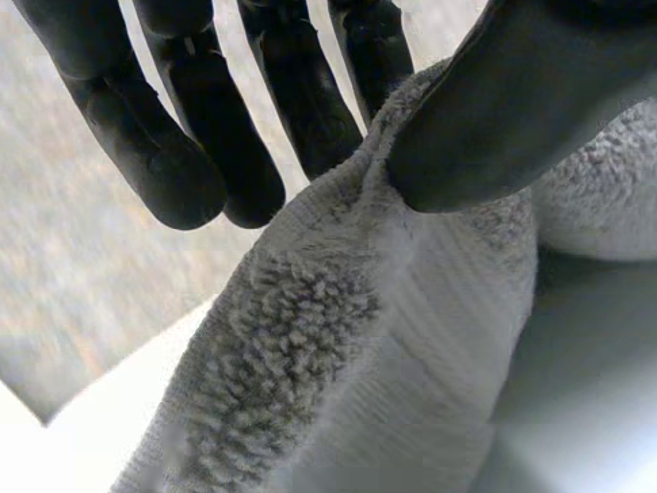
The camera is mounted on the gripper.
how far away is point x=164, y=358 from the camera in this shot
approx. 62.3 centimeters
Point x=14, y=115 is how far from the camera?
approx. 61.9 centimeters
Estimate how far from the lens point x=235, y=4 is.
approx. 66.0 centimeters
